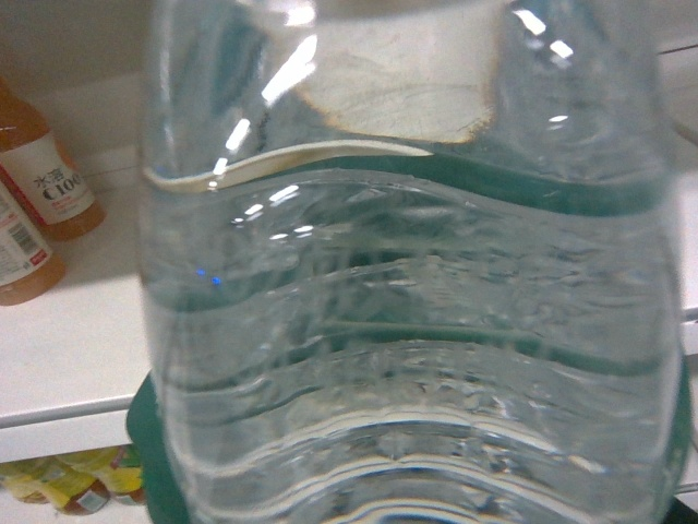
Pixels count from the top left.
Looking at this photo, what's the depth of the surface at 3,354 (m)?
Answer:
0.342 metres
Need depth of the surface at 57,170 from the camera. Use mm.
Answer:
435 millimetres
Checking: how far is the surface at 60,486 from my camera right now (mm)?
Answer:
495 millimetres
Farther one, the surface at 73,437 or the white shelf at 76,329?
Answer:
the white shelf at 76,329
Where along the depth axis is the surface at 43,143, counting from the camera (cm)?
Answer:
42.1 centimetres
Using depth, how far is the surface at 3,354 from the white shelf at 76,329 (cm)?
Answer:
5.6 centimetres
